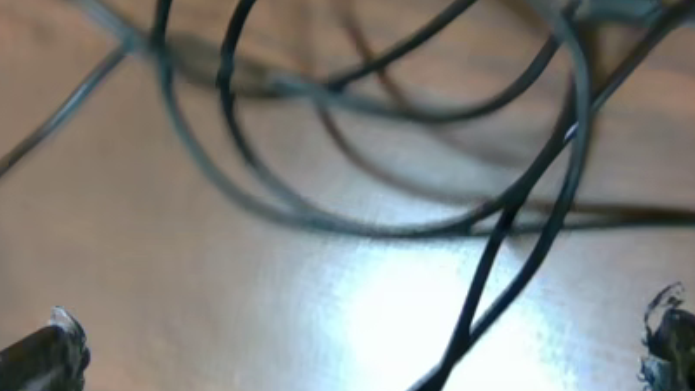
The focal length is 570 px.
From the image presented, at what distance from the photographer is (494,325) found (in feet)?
0.736

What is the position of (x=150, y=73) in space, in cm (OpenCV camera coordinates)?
(-9.3, -5.8, 26.5)

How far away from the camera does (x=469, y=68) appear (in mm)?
205

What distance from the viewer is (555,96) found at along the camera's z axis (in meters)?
0.196

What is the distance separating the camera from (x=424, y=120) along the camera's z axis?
0.217 meters

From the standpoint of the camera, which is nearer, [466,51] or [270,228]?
[466,51]

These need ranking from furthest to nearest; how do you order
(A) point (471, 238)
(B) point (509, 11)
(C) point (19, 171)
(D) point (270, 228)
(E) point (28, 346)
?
1. (C) point (19, 171)
2. (D) point (270, 228)
3. (A) point (471, 238)
4. (B) point (509, 11)
5. (E) point (28, 346)

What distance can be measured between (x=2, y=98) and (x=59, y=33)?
0.060 metres

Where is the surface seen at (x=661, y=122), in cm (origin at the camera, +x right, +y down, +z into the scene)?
(10.4, -2.4, 18.4)

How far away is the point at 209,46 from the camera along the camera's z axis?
0.249 meters

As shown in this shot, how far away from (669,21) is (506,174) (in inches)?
2.86

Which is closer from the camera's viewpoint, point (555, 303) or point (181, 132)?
point (555, 303)

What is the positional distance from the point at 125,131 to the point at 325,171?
0.363ft

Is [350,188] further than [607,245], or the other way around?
[350,188]

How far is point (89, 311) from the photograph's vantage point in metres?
0.320

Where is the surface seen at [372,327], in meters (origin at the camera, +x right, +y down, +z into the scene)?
(0.011, 0.057, 0.247)

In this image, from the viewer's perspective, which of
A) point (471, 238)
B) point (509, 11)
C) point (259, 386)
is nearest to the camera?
point (509, 11)

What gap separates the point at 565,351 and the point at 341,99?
131 millimetres

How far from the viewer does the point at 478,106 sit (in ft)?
0.679

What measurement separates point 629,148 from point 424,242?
0.083 m

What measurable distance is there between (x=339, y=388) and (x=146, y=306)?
4.46 inches

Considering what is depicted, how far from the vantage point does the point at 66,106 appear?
29.2cm

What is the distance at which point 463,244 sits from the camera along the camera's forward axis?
222 millimetres
